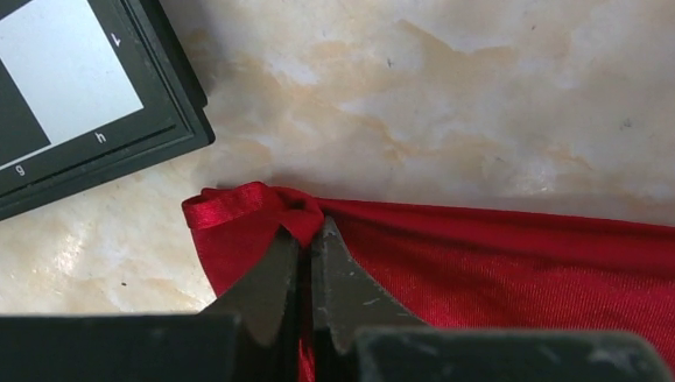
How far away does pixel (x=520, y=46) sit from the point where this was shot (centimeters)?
That's 11.9 cm.
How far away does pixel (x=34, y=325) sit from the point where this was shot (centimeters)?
That's 3.2 cm.
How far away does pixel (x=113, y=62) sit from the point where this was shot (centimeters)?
That's 12.4 cm.
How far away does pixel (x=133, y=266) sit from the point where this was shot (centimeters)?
That's 18.4 cm.
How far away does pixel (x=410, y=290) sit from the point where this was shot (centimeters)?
That's 14.9 cm.
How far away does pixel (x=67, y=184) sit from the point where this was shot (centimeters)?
That's 14.5 cm.
